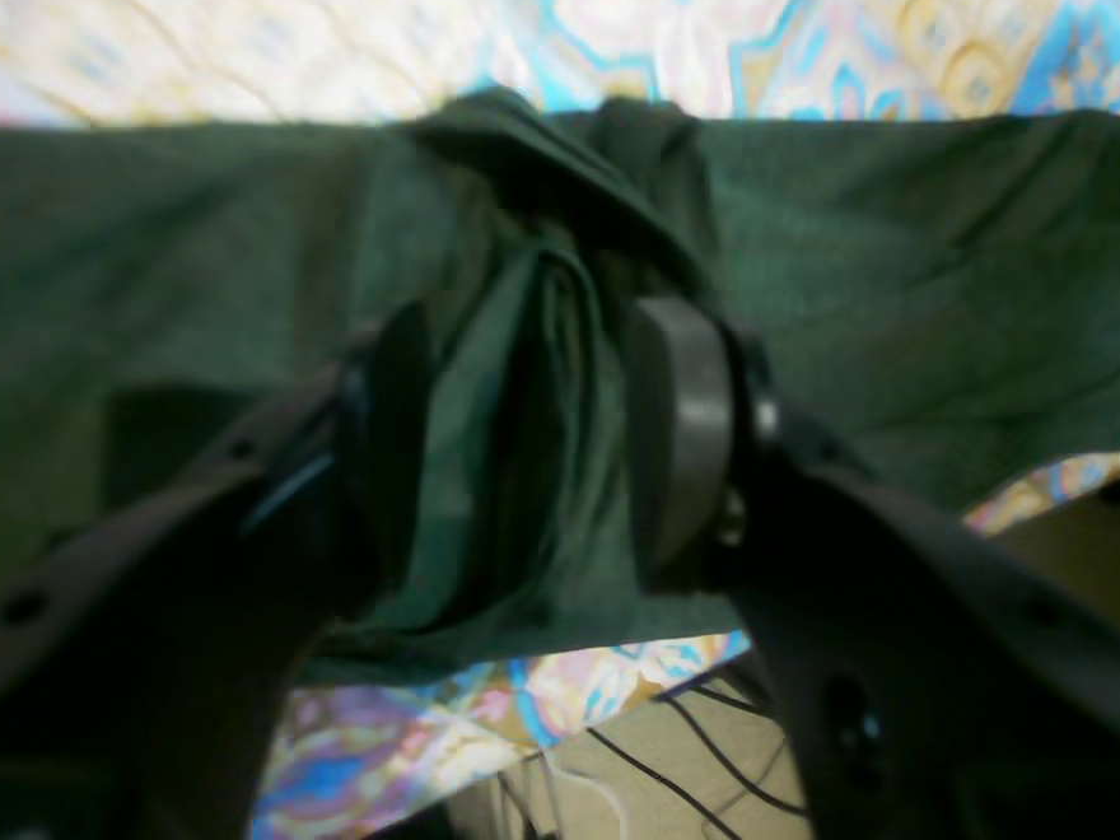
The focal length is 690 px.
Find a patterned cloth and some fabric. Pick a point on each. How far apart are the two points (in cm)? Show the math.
Patterned cloth: at (94, 23), depth ≈ 16.1 cm
Fabric: at (127, 275), depth ≈ 15.7 cm
Offset across the image ≈ 6.1 cm
Depth offset = 16.1 − 15.7 = 0.4 cm
Straight-line distance = √(offset across the image² + depth offset²) = √(6.1² + 0.4²) = 6.1 cm
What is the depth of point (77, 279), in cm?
16.0
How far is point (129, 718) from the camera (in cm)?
6.0
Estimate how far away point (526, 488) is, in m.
0.182
